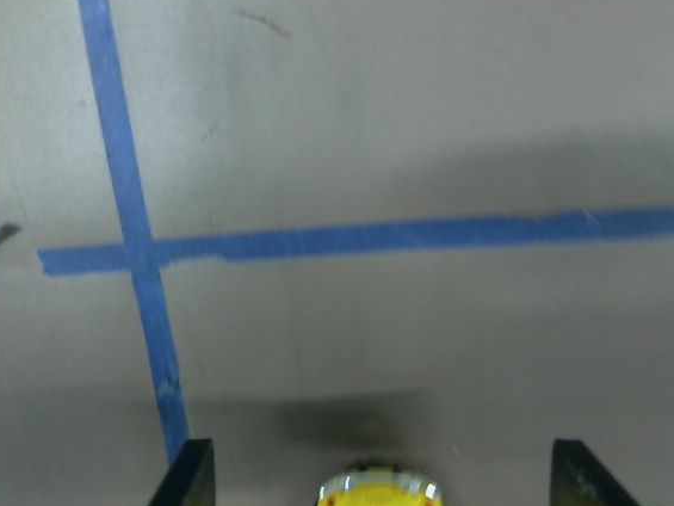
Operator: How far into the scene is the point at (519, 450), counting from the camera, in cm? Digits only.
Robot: 20.3
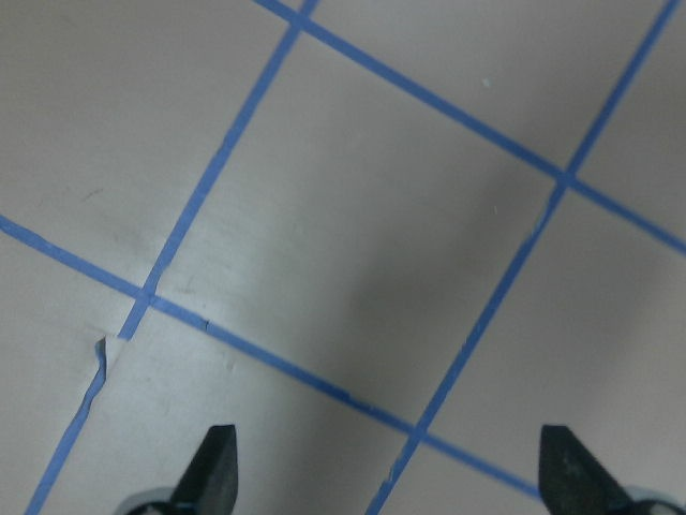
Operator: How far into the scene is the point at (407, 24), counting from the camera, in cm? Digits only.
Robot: 37.5
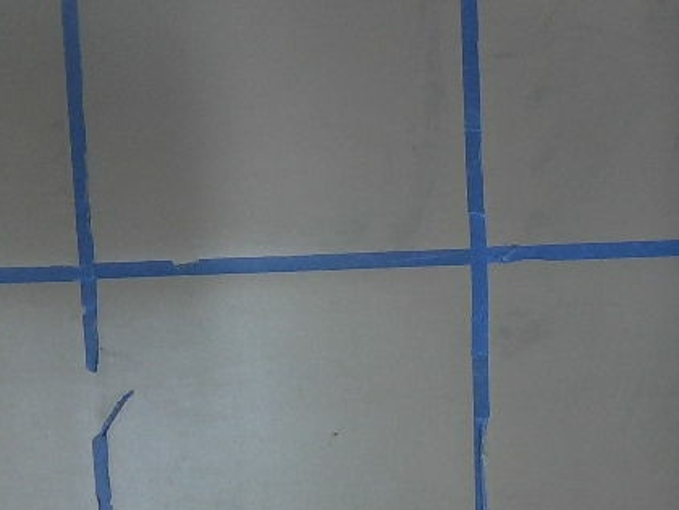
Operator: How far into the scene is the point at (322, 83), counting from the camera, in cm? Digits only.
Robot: 46.4
